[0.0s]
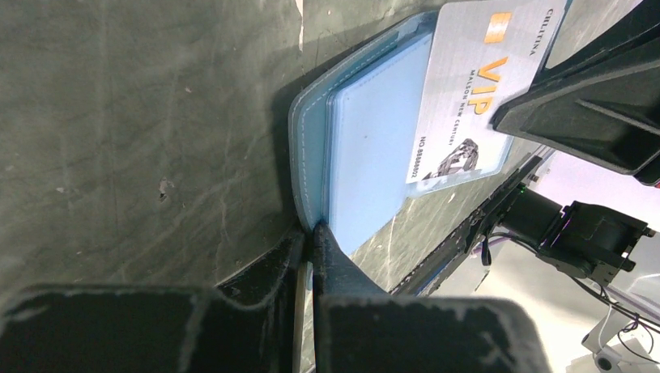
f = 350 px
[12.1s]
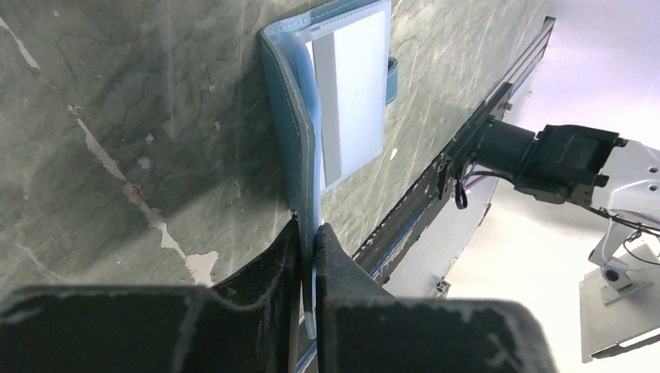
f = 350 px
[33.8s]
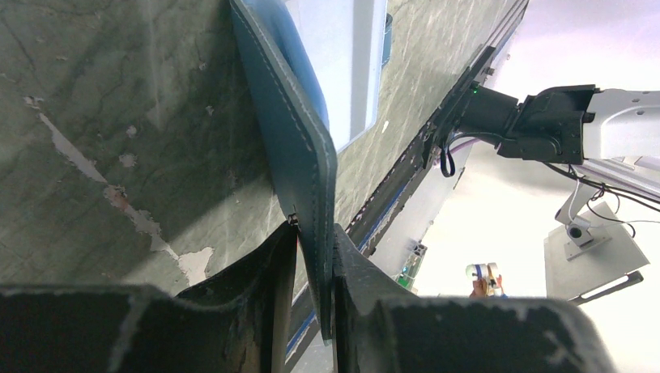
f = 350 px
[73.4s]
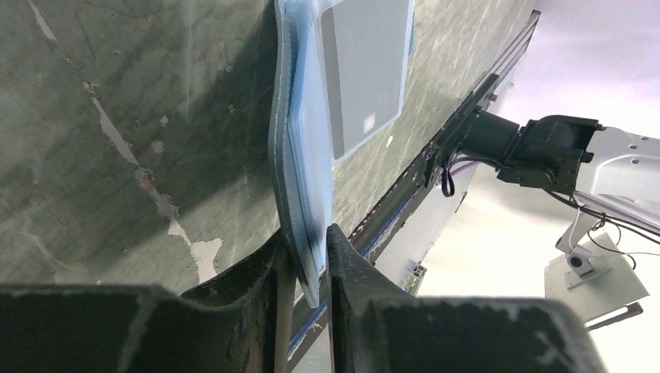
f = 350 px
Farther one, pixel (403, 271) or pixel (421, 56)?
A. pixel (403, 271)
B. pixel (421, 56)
A

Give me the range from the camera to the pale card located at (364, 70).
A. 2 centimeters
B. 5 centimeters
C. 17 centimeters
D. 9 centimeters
C

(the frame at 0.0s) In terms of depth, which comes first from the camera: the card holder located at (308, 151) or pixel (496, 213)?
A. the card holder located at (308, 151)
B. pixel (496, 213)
A

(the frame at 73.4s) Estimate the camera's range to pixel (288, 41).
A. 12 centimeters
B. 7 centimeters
A

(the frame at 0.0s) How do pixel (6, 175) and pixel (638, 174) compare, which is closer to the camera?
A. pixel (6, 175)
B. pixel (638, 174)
A

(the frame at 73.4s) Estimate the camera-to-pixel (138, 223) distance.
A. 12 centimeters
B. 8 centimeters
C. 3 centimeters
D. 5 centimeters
A

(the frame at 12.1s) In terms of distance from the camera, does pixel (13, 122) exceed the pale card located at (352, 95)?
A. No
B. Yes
A

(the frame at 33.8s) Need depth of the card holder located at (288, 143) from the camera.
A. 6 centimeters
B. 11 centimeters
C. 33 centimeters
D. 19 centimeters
B

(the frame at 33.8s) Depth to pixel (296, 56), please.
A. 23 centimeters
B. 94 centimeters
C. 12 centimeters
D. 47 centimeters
C

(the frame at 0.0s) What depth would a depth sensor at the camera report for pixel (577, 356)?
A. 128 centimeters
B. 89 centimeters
B

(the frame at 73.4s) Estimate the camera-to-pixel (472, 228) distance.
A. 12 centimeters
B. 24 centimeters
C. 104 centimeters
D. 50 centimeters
C

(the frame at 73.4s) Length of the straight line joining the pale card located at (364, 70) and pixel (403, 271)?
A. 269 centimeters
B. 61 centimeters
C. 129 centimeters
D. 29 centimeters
B

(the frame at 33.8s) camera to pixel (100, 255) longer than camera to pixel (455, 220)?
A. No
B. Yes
A

